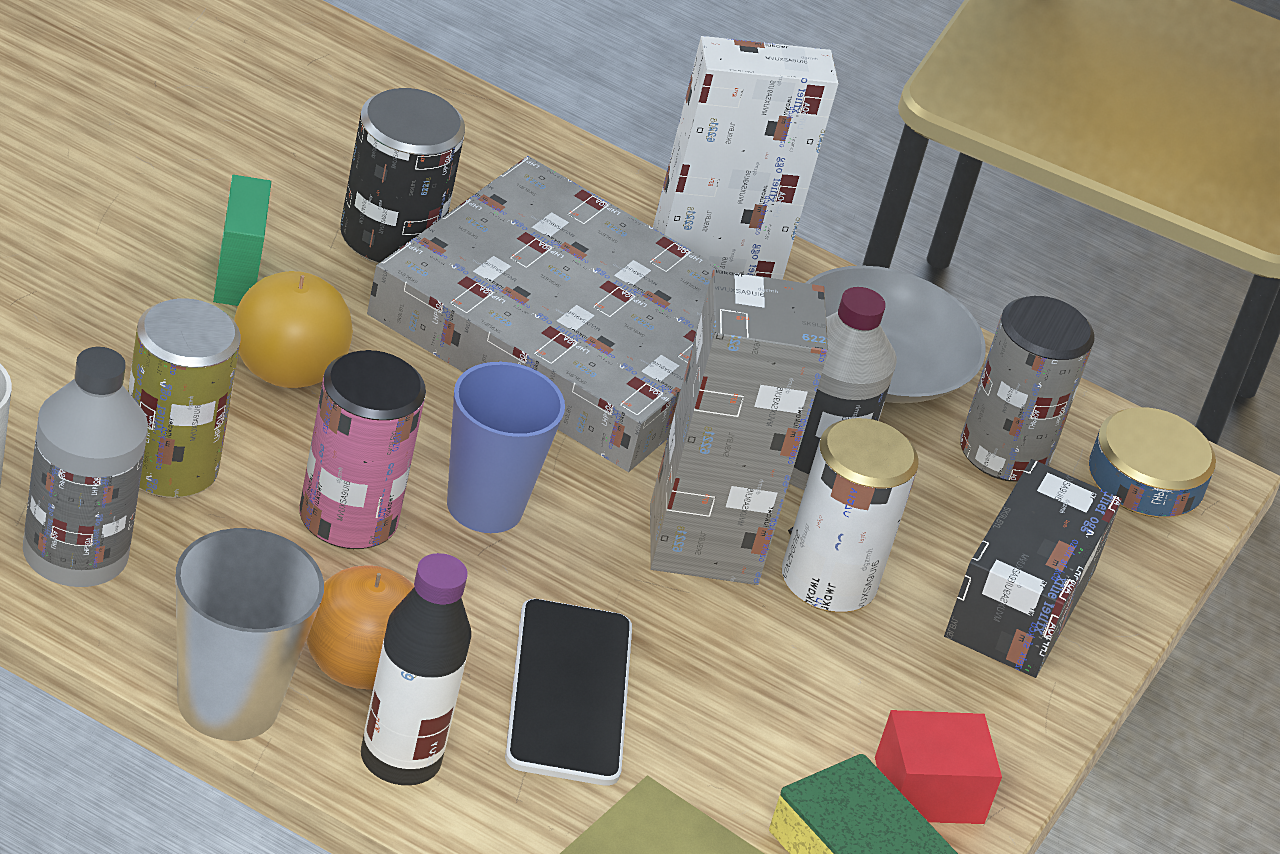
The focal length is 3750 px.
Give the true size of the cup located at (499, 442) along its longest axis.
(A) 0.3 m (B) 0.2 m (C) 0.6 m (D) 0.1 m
D
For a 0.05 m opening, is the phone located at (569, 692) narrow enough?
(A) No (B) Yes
A
